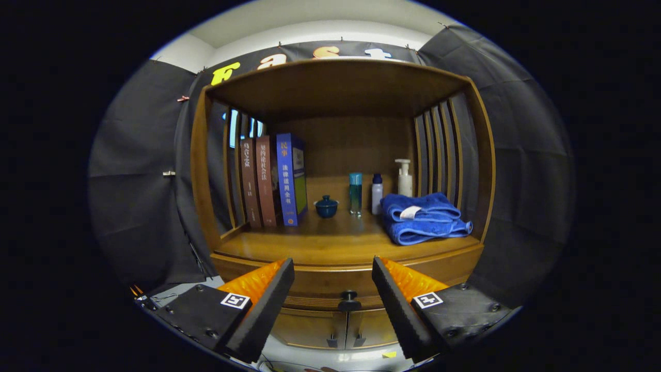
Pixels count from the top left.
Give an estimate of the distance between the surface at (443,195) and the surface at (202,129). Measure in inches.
22.5in

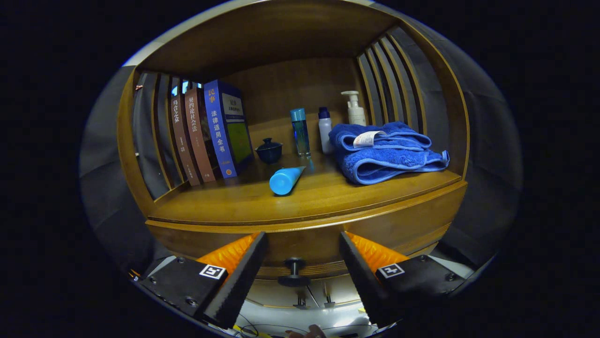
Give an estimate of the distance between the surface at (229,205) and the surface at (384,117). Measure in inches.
16.8in

